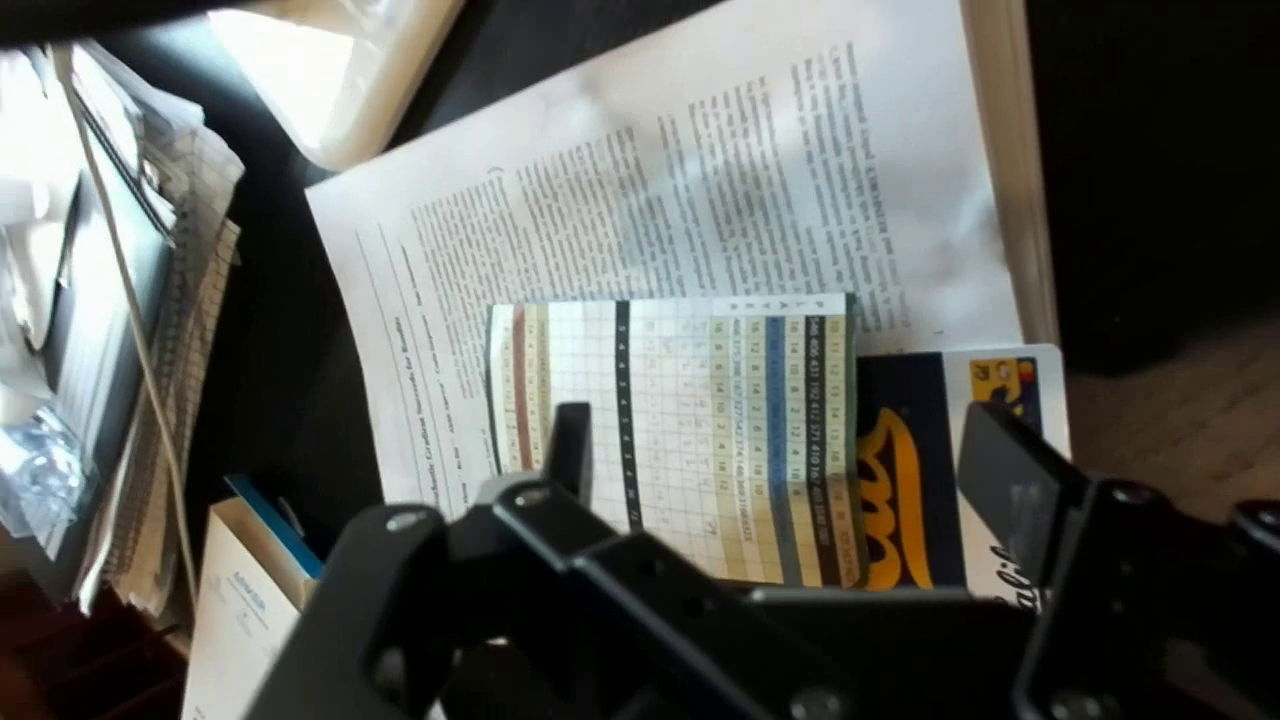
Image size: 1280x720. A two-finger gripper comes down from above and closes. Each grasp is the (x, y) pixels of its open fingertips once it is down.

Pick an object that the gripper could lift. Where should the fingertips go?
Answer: [[96, 217], [191, 194]]

